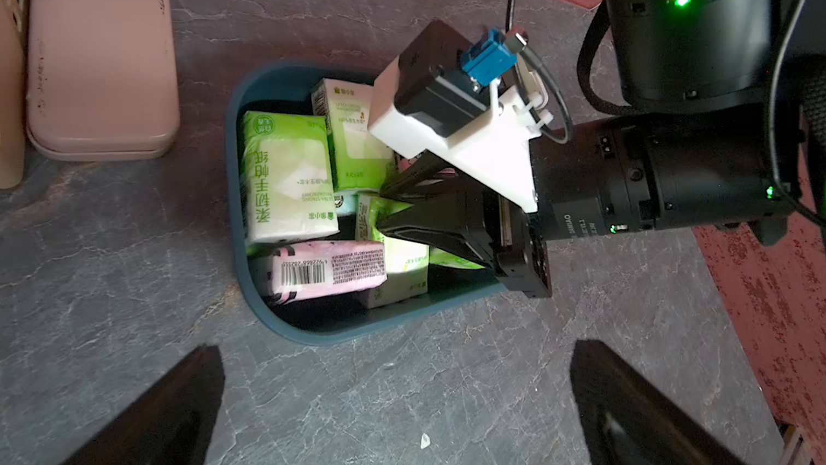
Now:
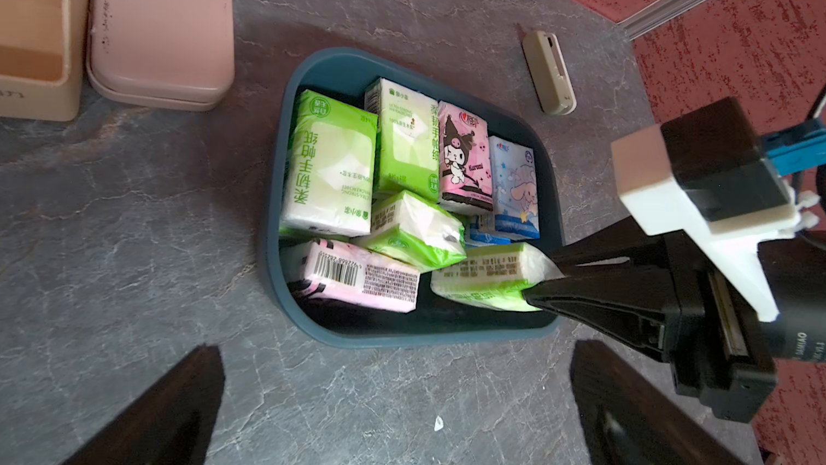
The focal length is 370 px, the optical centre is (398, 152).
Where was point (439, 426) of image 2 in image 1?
[425, 443]
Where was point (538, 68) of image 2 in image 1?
hidden
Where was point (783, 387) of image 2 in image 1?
[792, 355]
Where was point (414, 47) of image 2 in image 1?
[374, 63]
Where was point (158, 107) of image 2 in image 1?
[107, 160]
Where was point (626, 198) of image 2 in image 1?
moved
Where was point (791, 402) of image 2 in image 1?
[803, 370]
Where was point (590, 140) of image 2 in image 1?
hidden
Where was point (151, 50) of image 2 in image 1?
[90, 107]
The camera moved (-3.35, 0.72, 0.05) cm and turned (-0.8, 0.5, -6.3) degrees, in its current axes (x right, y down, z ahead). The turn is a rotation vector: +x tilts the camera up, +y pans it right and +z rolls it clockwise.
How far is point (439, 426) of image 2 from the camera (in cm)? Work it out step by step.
Match in image 1: (425, 443)
Lens distortion: small, but non-square pixels can throw off triangulation
Depth ≈ 26.9 cm
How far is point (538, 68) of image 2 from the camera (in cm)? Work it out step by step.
Match in image 1: hidden, so can't triangulate
Depth ≈ 47.3 cm
